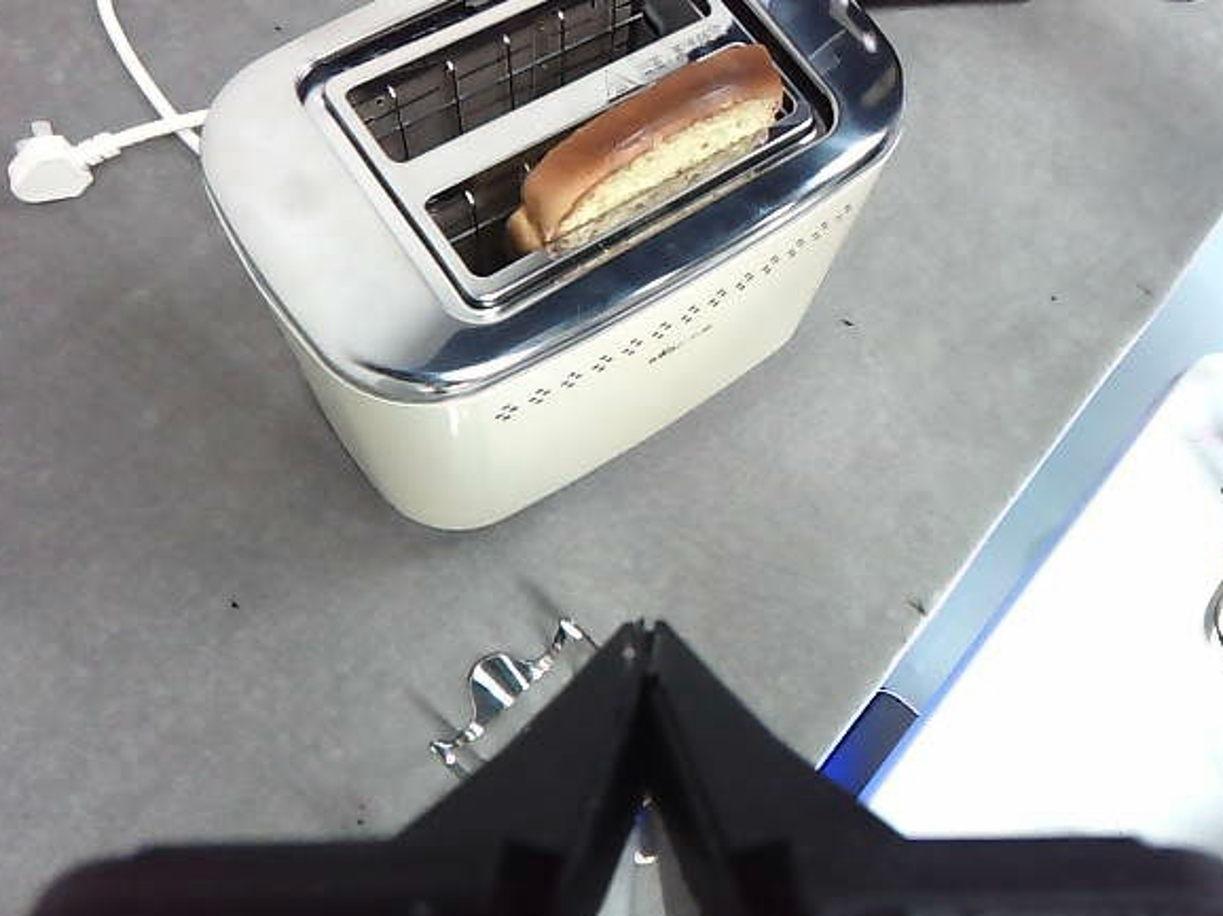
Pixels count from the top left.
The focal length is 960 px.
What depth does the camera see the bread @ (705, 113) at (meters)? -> 0.316 m.
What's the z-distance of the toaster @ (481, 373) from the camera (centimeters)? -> It's 30.8 cm away.
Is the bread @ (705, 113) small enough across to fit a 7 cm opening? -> Yes
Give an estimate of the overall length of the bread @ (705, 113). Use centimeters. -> Somewhere around 10.5 cm.
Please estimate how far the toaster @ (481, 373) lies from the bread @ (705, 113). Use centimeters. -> About 11.3 cm, straight-line.
